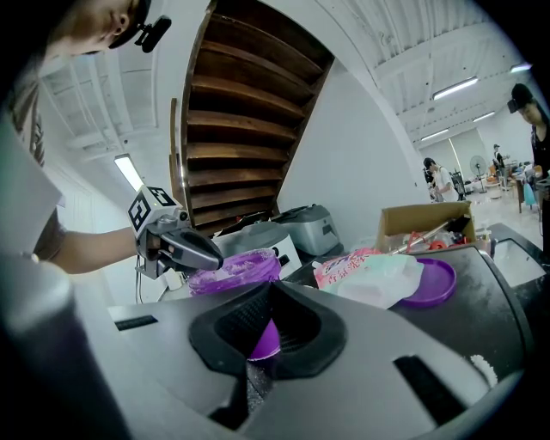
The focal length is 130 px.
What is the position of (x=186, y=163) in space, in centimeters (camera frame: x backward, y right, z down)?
(-90.7, -75.2, -45.3)

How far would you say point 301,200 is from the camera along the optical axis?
5.309 feet

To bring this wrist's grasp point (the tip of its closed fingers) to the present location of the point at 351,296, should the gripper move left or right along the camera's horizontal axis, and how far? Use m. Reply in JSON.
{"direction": "right", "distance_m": 0.139}

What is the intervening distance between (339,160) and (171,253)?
1.390 metres

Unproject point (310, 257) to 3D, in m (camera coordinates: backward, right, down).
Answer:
(-1.038, 0.287, 0.330)

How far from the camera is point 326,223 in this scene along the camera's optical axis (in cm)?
113.7

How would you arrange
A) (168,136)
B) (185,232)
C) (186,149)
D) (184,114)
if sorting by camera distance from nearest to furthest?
(185,232) < (184,114) < (186,149) < (168,136)

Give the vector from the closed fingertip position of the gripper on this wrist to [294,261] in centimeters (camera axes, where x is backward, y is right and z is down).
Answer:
(-61.5, 11.1, 19.9)

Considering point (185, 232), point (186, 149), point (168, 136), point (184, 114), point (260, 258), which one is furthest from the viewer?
point (168, 136)

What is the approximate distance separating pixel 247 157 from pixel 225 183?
0.356 metres

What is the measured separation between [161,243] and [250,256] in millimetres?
189

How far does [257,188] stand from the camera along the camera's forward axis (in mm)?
1752

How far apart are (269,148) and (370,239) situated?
4.618 feet

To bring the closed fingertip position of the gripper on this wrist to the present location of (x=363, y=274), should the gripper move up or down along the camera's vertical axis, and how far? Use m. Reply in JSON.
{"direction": "down", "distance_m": 0.050}

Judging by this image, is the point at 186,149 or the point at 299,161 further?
the point at 299,161

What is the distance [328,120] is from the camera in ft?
3.572

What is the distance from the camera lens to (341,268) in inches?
11.33

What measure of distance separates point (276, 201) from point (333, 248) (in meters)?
1.157

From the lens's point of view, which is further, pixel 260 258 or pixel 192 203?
pixel 192 203

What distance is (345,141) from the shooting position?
3.402ft

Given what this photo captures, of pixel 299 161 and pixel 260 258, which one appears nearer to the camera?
pixel 260 258

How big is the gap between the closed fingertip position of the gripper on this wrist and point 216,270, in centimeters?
12.7

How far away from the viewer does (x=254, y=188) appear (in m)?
1.732

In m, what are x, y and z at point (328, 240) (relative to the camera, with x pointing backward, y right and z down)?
(-1.098, 0.466, 0.198)

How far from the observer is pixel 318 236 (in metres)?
1.046

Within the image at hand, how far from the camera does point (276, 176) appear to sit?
5.522 feet

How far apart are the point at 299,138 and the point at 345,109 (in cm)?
59.7
